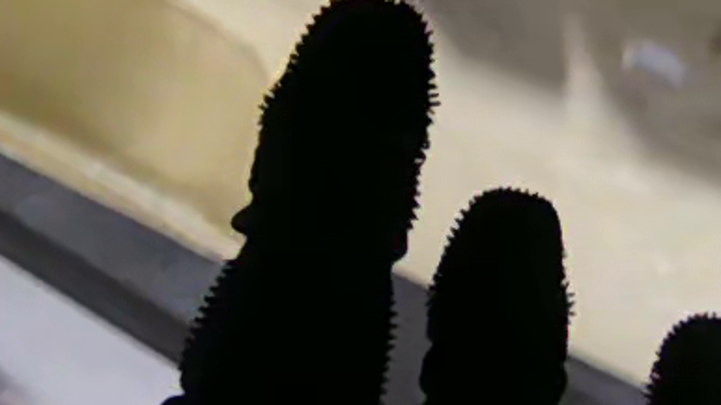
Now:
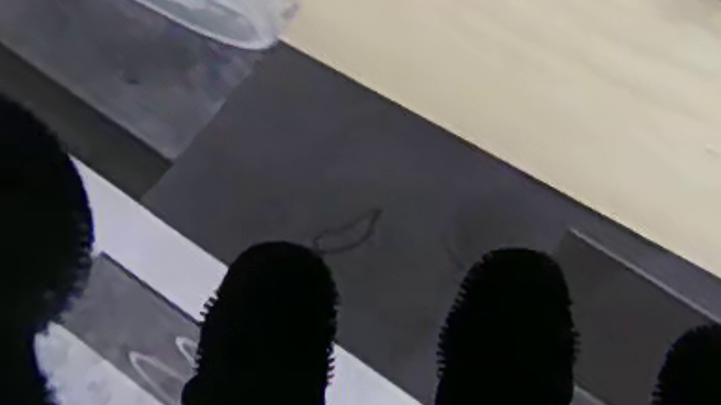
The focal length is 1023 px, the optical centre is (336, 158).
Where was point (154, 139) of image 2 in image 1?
[172, 312]
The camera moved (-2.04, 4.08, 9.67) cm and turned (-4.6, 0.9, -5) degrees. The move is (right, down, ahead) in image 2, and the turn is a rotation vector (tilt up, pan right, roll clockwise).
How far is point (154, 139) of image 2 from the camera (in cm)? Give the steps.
Same point in image 1: (172, 312)
Lens distortion: small
Corrected for the turn = (172, 312) rotated by (4.6, -0.9, 5) degrees = (148, 214)
Shift in y = 214 - 139 = 75 px
Pixels from centre = 214 - 158 = 56 px
Depth = (focal length * move down - pixels from centre * move ahead) / shift = (1023 * 4.08 - 56 * 9.67) / 75 = (4173.84 - 541.52) / 75 = 3632.32 / 75 = 48.4 cm
